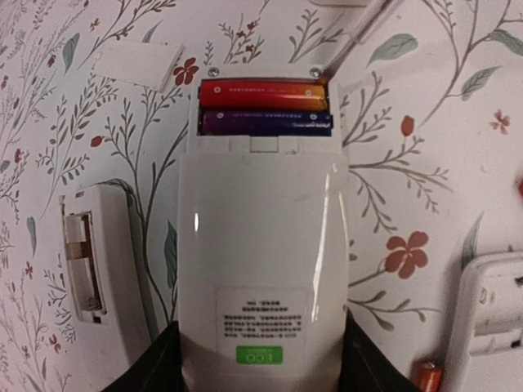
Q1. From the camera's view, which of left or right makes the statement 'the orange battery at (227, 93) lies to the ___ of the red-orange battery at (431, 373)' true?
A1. left

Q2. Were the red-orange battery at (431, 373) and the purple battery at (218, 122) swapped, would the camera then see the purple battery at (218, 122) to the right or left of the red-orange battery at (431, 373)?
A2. right

